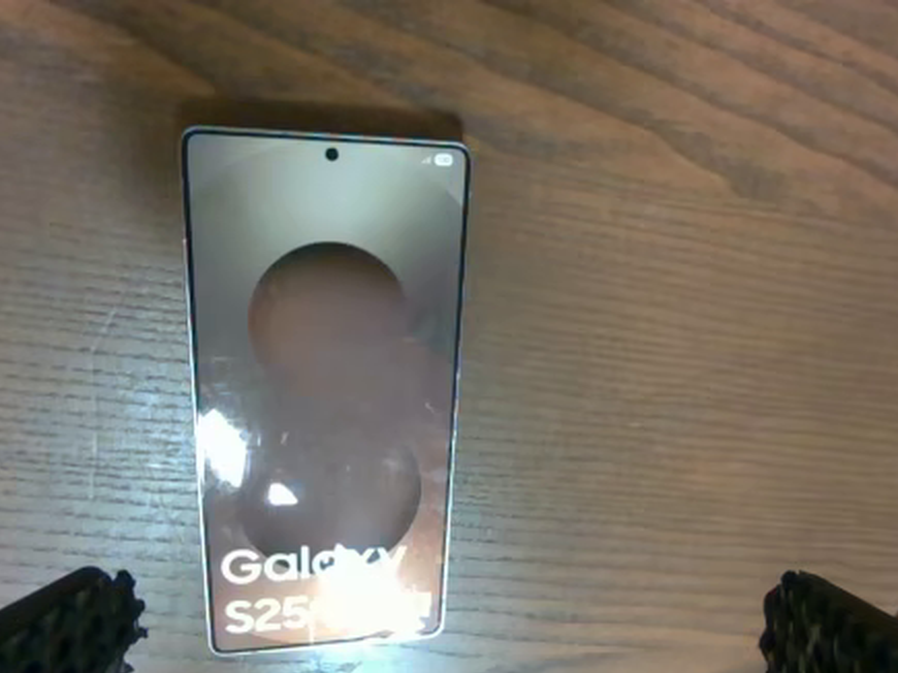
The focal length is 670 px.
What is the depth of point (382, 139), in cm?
18.3
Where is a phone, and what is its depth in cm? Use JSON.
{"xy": [325, 213], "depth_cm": 18.5}
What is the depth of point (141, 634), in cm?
21.0
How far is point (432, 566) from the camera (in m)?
0.22
